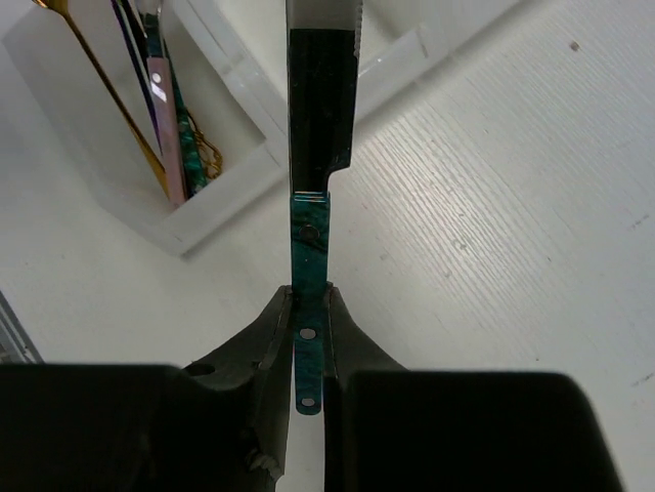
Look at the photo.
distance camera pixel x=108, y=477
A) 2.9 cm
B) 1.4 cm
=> A
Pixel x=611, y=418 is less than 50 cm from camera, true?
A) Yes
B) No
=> A
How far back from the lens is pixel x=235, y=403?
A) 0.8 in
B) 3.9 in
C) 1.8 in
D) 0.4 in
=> C
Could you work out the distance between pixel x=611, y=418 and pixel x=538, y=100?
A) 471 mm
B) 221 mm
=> B
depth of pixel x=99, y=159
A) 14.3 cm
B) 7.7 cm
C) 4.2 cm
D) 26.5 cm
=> D
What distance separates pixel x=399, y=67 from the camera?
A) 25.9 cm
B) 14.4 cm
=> A
